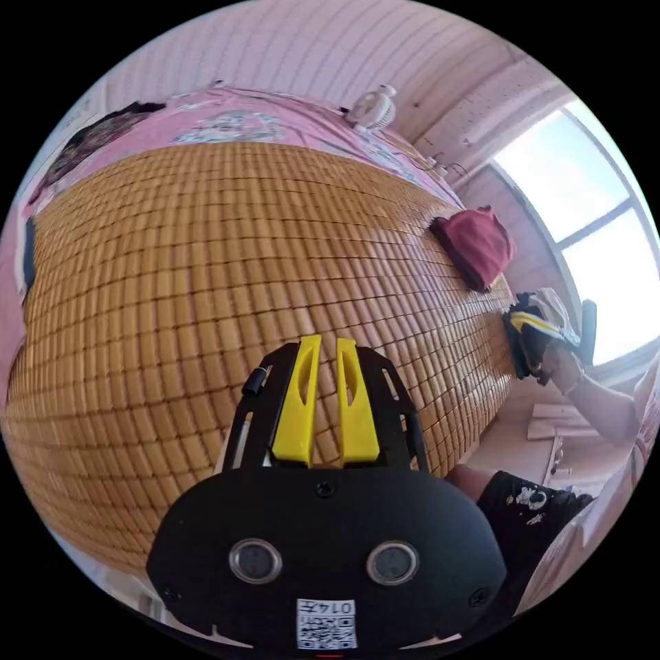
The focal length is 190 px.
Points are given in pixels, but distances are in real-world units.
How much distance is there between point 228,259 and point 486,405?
68.8 centimetres

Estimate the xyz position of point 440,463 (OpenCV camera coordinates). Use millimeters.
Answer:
(217, 254, 301)

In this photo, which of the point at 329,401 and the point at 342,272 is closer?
the point at 329,401

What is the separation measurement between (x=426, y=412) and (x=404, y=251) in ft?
1.192

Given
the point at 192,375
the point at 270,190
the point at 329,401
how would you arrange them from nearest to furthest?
the point at 192,375, the point at 329,401, the point at 270,190

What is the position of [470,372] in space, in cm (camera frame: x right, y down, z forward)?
(35.8, 9.4, 41.9)

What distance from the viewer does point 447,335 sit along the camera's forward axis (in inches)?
16.23

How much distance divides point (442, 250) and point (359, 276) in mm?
400

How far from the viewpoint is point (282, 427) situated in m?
0.068

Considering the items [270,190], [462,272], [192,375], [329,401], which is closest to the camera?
[192,375]

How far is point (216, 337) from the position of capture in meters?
0.214

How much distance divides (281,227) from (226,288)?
151 millimetres

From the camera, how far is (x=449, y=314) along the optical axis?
1.439 ft

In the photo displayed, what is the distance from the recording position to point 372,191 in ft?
1.529

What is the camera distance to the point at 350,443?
64 millimetres

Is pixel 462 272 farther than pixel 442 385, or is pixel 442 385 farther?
pixel 462 272

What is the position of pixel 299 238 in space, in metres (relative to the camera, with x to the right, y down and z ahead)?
(-0.055, -0.168, 0.307)

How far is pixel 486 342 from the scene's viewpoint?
503 millimetres

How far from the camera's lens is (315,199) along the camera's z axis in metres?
0.357

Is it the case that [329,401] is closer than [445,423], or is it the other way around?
[329,401]

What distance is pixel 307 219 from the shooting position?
0.328m

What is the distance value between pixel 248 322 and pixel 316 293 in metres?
0.109

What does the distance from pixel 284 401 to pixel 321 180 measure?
516 millimetres
